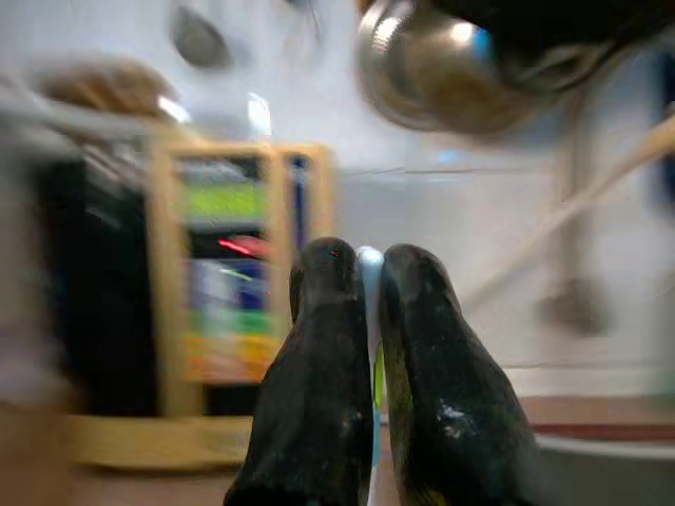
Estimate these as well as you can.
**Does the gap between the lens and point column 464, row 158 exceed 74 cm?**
Nope.

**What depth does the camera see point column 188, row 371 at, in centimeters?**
34.6 cm or so.

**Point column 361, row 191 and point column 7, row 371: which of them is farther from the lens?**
Point column 361, row 191, I'd say.

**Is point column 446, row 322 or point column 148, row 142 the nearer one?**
It's point column 446, row 322.

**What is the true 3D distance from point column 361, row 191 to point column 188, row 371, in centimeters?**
Straight line: 27.2 cm.

